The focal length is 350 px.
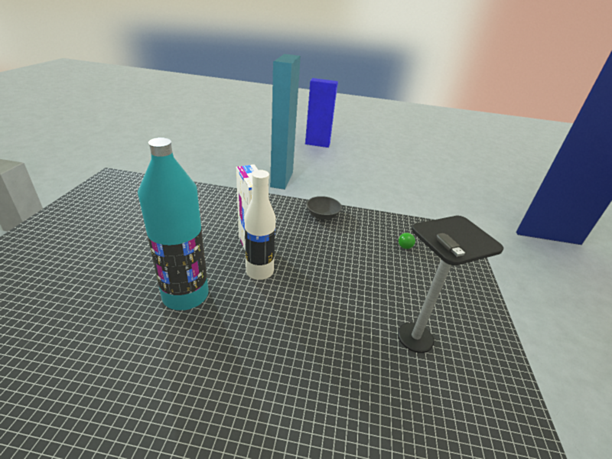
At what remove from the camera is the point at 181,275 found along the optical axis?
606 millimetres

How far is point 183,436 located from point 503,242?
230.6 cm

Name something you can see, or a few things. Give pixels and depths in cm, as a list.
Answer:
- plug (450,244): 47.5 cm
- bottle (259,229): 66.2 cm
- ball (406,241): 84.0 cm
- bowl (323,207): 97.9 cm

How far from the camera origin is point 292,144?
102.11 inches

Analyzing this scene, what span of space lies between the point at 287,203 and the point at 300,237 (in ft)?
0.525

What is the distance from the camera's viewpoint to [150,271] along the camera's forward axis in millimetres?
730

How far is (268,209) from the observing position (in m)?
0.658

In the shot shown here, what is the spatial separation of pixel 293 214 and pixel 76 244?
0.511 metres

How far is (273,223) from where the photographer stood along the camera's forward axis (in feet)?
2.213

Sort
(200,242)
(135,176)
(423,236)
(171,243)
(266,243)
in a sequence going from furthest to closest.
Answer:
(135,176), (266,243), (200,242), (171,243), (423,236)

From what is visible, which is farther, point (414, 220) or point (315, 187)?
point (315, 187)

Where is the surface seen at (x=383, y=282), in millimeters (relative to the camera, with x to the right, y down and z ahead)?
(168, 115, 760)

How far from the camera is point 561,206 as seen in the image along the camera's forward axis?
2.184 metres

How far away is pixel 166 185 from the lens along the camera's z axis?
518mm

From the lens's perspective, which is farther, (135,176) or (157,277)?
(135,176)

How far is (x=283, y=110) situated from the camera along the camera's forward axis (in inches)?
89.01

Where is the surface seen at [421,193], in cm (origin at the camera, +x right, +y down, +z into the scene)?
(89.1, -27.5, 271.3)

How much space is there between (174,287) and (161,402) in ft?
0.611
